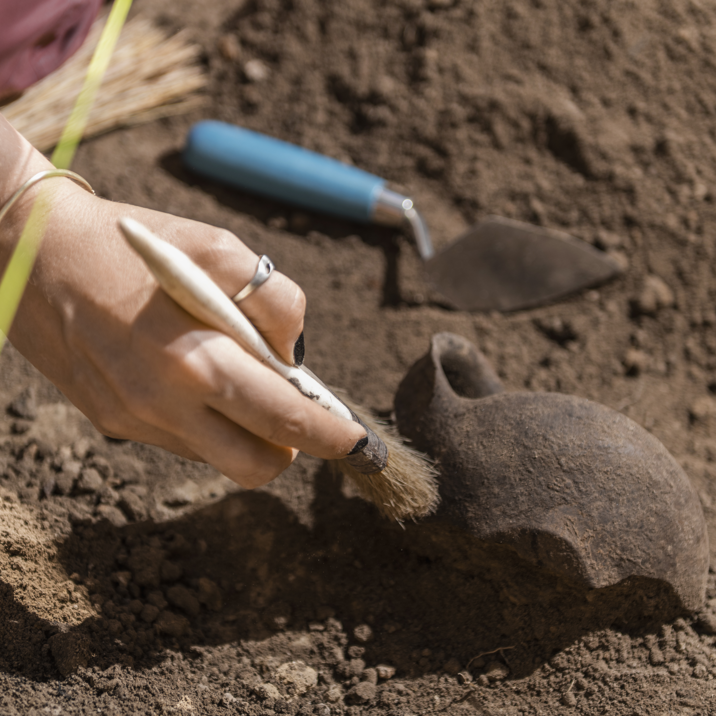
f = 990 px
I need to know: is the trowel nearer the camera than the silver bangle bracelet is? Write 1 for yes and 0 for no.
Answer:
0
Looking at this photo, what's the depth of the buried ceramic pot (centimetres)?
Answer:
42.2 cm
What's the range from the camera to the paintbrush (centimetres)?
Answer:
41.3 cm
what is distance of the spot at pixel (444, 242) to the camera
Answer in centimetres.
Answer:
63.7 cm
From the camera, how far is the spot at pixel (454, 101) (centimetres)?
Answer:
66.5 cm
